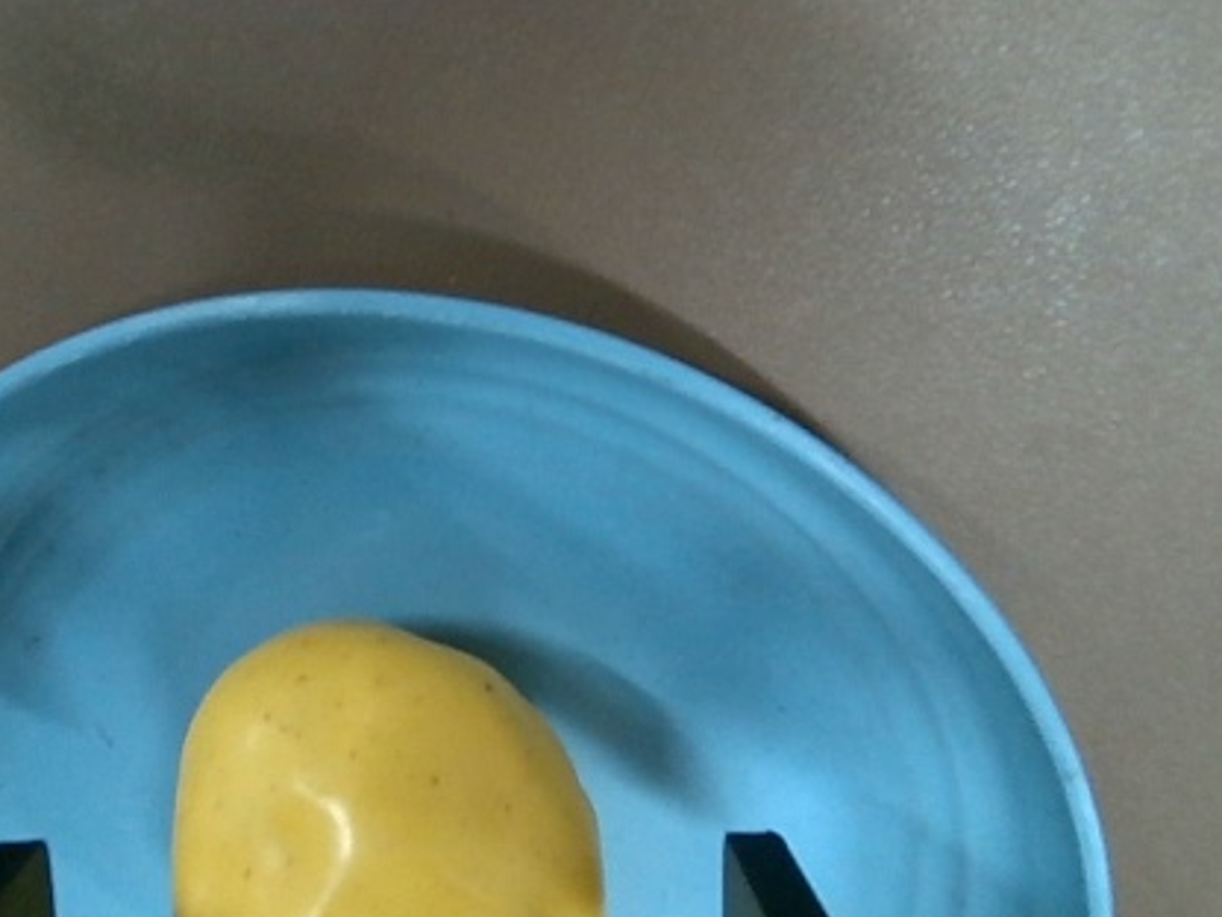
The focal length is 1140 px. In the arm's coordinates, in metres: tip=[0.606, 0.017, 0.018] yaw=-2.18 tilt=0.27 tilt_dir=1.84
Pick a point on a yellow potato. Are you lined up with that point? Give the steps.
Yellow potato: pixel (383, 839)
Where the gripper would land: (390, 862)
Gap right in the picture ≈ 0.005 m
Gap up in the picture ≈ 0.022 m
Picture right, in the arm's axes = (cos(yaw), sin(yaw)) = (cos(-2.18), sin(-2.18)) = (-0.572, -0.820)
Picture up, in the arm's axes = (-sin(yaw), cos(yaw)) = (0.820, -0.572)
Move = gap right × picture right + gap up × picture up = 0.005 × (-0.572, -0.820) + 0.022 × (0.820, -0.572) = (0.015, -0.017) m
New position = tip + move = (0.606, 0.017) + (0.015, -0.017) = (0.621, 0.000) m
Distance to move = √(0.015² + (-0.017)²) = 0.023 m
Lined up (within 0.02 m)? 0.023 ≥ 0.02, so no
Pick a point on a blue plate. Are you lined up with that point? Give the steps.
Blue plate: pixel (747, 642)
Where the gripper would land: (390, 862)
Gap right in the picture ≈ 0.049 m
Gap up in the picture ≈ 0.031 m
Picture right, in the arm's axes = (cos(yaw), sin(yaw)) = (cos(-2.18), sin(-2.18)) = (-0.572, -0.820)
Picture up, in the arm's axes = (-sin(yaw), cos(yaw)) = (0.820, -0.572)
Move = gap right × picture right + gap up × picture up = 0.049 × (-0.572, -0.820) + 0.031 × (0.820, -0.572) = (-0.003, -0.058) m
New position = tip + move = (0.606, 0.017) + (-0.003, -0.058) = (0.603, -0.041) m
Distance to move = √((-0.003)² + (-0.058)²) = 0.058 m
Lined up (within 0.02 m)? 0.058 ≥ 0.02, so no
